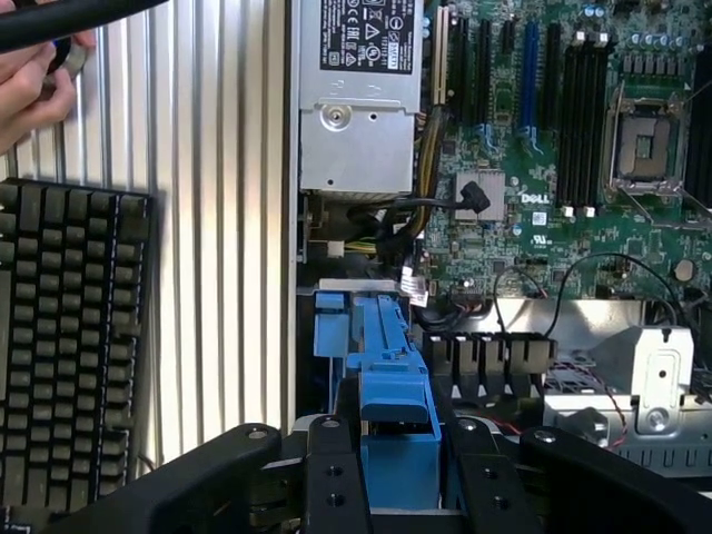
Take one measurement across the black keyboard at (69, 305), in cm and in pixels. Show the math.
Physical size ≈ 28.7 cm
Opposite edges: (57, 511), (76, 188)
Size in the image = √((76 − 57)² + (511 − 188)²) = 324 px
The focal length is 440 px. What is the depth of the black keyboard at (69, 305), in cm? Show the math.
Distance = focal length × physical size / size in the image = 440 × 28.7 / 324 = 39.0 cm
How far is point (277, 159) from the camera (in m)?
0.402
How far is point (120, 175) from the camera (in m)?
0.394
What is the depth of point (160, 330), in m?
0.414
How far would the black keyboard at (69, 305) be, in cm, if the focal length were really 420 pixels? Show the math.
Distance = focal length × physical size / size in the image = 420 × 28.7 / 324 = 37.2 cm
